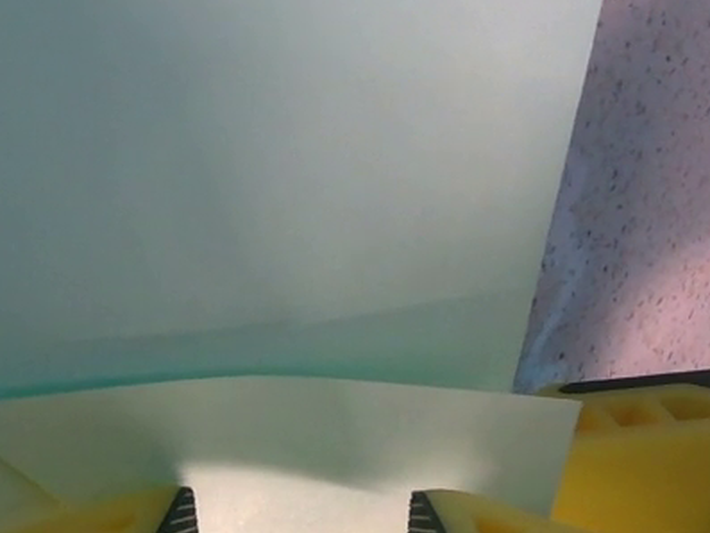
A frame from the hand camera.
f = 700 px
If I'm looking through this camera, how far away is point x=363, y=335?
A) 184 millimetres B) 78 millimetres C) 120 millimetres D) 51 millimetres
C)
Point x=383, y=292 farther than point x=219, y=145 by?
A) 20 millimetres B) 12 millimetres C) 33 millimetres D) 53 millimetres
C)
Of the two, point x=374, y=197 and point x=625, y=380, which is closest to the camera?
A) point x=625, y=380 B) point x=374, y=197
B)
